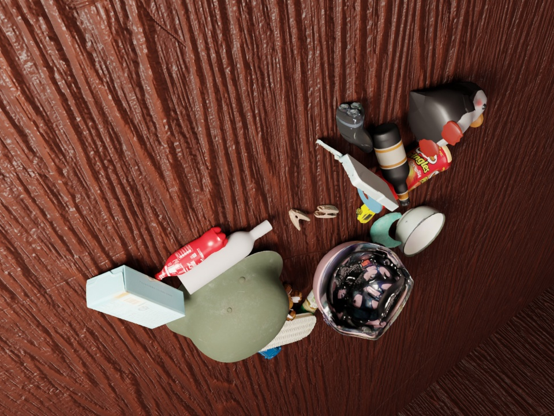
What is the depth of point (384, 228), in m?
1.353
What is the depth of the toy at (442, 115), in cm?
113.9
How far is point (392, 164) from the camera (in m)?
1.085
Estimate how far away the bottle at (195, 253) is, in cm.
95.3
